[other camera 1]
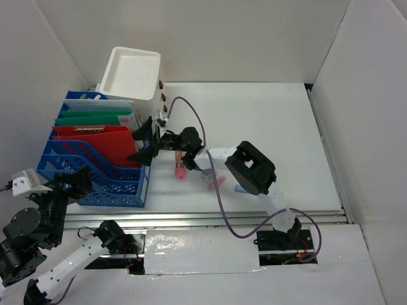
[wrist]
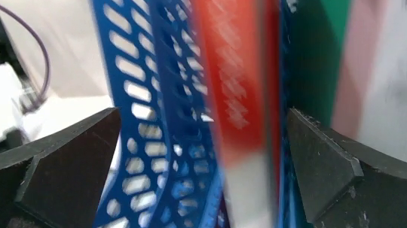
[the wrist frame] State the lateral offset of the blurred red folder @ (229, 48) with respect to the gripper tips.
right by 11 millimetres

